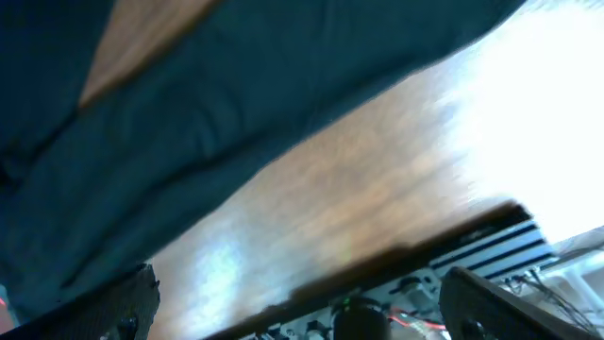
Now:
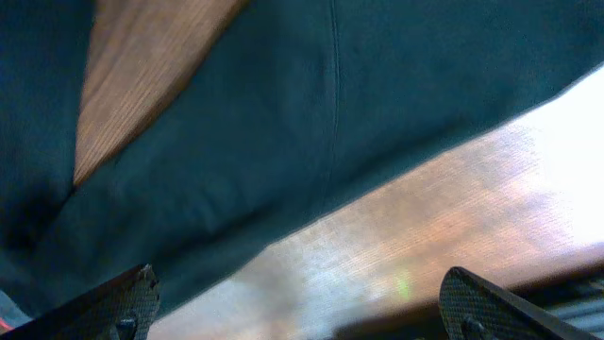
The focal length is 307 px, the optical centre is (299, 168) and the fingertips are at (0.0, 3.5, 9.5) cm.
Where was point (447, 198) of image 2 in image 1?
[375, 173]
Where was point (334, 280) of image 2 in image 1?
[292, 245]
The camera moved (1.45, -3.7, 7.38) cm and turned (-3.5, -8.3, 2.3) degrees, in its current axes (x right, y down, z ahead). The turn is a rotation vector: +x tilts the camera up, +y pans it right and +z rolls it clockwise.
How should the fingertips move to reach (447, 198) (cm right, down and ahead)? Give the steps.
Match in image 1: (375, 173)
Lens distortion: small
With the camera's turn undone = (375, 173) rotated by (3.5, 8.3, -2.3) degrees = (424, 150)
Disparity in y = 150 - 198 = -48 px
Pixels from centre = 150 - 168 = -18 px
Depth = (focal length * move down - pixels from centre * move ahead) / disparity = (307 * (-3.7) - (-18) * 7.38) / (-48) = (-1135.9 - (-132.84)) / (-48) = -1003.06 / (-48) = 20.9 cm
Right of the camera = (x - centre x) * depth / focal length = (447 - 299) * 20.9 / 307 = 10.1 cm
Down from the camera = (y - centre y) * depth / focal length = (198 - 168) * 20.9 / 307 = 2.0 cm
Offset = (right, down, depth) - fingertips = (10.1, 2.0, 20.9) - (0.0, 3.5, 9.5) = (10.1, -1.5, 11.4) cm
Would the fingertips close on that exact spot? no
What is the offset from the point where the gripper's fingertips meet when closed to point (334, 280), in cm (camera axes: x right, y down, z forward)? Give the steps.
Match in image 1: (292, 245)
Lens distortion: small
With the camera's turn undone = (292, 245) rotated by (3.5, 8.3, -2.3) degrees = (339, 225)
Disparity in y = 225 - 280 = -55 px
Pixels from centre = 225 - 168 = 57 px
Depth = (focal length * move down - pixels from centre * move ahead) / disparity = (307 * (-3.7) - 57 * 7.38) / (-55) = (-1135.9 - 420.66) / (-55) = -1556.56 / (-55) = 28.3 cm
Right of the camera = (x - centre x) * depth / focal length = (334 - 299) * 28.3 / 307 = 3.2 cm
Down from the camera = (y - centre y) * depth / focal length = (280 - 168) * 28.3 / 307 = 10.3 cm
Offset = (right, down, depth) - fingertips = (3.2, 10.3, 28.3) - (0.0, 3.5, 9.5) = (3.2, 6.8, 18.8) cm
Would the fingertips close on that exact spot? no
